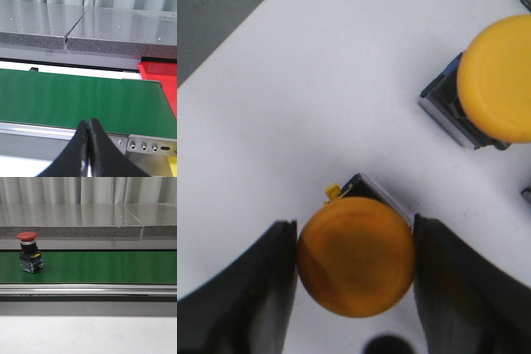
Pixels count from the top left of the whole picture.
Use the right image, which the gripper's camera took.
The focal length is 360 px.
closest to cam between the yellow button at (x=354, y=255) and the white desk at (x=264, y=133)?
The yellow button
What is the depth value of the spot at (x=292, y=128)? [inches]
~7.3 inches
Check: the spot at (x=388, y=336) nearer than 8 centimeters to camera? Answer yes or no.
No
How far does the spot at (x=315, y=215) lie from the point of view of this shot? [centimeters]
~11.9 centimeters
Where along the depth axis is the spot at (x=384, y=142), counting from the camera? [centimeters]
~18.5 centimeters
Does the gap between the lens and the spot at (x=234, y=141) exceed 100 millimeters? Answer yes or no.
Yes
